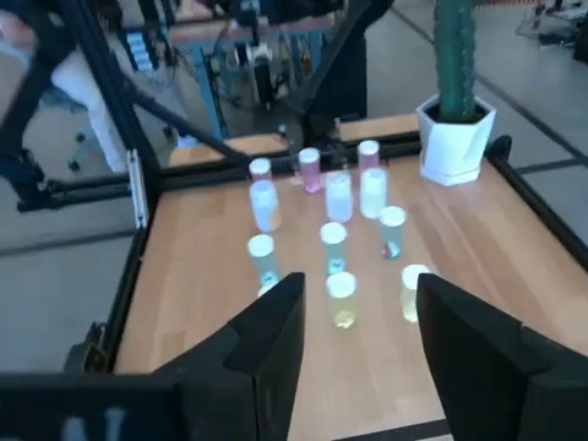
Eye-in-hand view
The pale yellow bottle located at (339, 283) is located 26.0 cm from the end effector's fingertips.
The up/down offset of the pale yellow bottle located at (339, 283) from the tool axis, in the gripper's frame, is 12.8 cm down.
